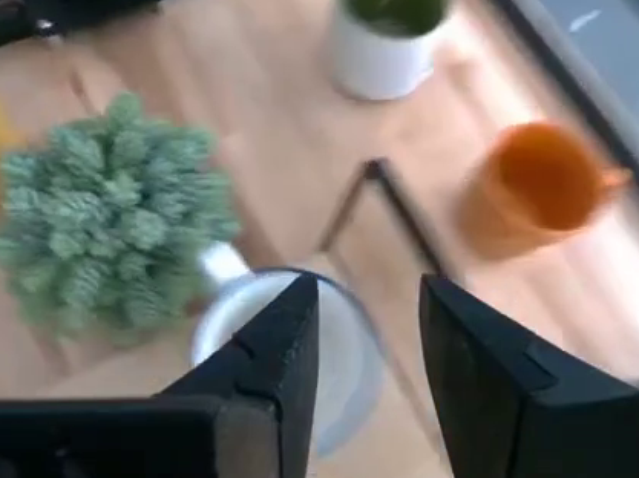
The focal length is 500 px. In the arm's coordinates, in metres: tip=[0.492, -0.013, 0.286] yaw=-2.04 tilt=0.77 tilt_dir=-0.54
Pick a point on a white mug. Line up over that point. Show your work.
White mug: pixel (345, 353)
Spot straight below the gripper: (315, 384)
Gap right in the image ≈ 0.008 m
Gap up in the image ≈ 0.005 m
Image right, in the arm's axes = (cos(yaw), sin(yaw)) = (cos(-2.04), sin(-2.04)) = (-0.452, -0.892)
Image up, in the arm's axes = (-sin(yaw), cos(yaw)) = (0.892, -0.452)
Move = gap right × image right + gap up × image up = 0.008 × (-0.452, -0.892) + 0.005 × (0.892, -0.452) = (0.001, -0.009) m
Goal = tip + move = (0.492, -0.013) + (0.001, -0.009) = (0.493, -0.022) m
Length of the move = √(0.001² + (-0.009)²) = 0.009 m
Lined up before moving (within 0.02 m)? 0.009 < 0.02, so yes
